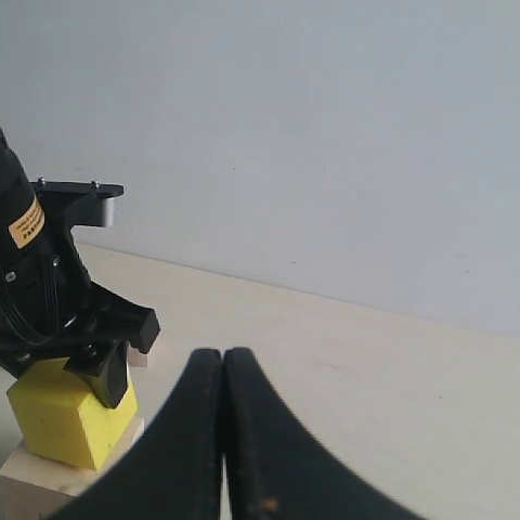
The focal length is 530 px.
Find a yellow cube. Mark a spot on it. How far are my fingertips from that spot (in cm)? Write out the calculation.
Where the fingertips would meet: at (222, 389), depth ≈ 12.0 cm
Yellow cube: at (67, 427), depth ≈ 36.3 cm
Forward = object depth − fingertip depth = 36.3 − 12.0 = 24.3 cm
Right of the fingertips ≈ -10.2 cm
Down from the fingertips ≈ 9.3 cm
Straight-line distance = √(forward² + right² + down²) = √(24.3² + (-10.2)² + 9.3²) = 27.9 cm
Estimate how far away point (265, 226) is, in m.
0.736
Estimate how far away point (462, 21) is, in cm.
55.8
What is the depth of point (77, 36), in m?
0.711
